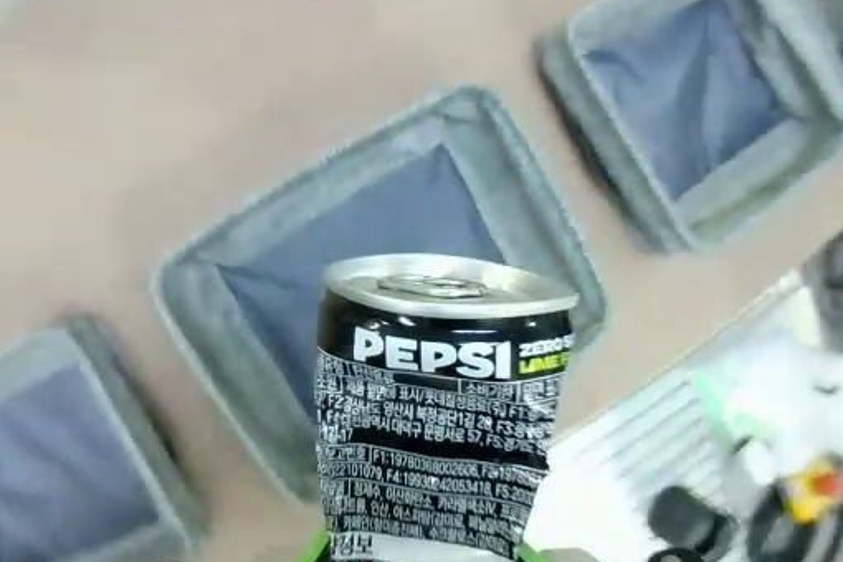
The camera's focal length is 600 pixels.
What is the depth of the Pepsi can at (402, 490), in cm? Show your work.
Real size ≈ 4.1 cm
Edges: (319, 484), (533, 501)
Apparent size = √((533 − 319)² + (501 − 484)²) = 215 px
Distance = focal length × real size ÷ apparent size = 600 × 4.1 ÷ 215 = 11.4 cm
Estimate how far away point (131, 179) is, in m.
0.444
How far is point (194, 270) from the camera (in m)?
0.444
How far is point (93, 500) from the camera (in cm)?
48.2
